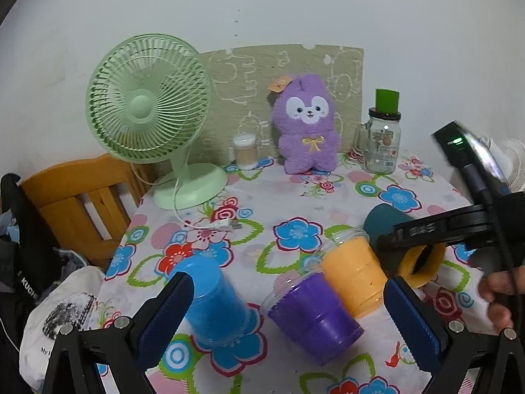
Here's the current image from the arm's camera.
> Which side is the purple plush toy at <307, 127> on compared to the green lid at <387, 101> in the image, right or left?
left
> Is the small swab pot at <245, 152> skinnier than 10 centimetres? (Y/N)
Y.
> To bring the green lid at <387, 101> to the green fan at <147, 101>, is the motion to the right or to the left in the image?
left
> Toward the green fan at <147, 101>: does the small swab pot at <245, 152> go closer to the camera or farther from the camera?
closer
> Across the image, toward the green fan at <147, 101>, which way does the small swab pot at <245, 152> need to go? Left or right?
left
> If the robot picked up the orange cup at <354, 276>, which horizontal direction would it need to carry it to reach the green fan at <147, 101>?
left
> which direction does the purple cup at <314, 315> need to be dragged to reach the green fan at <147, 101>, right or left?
left
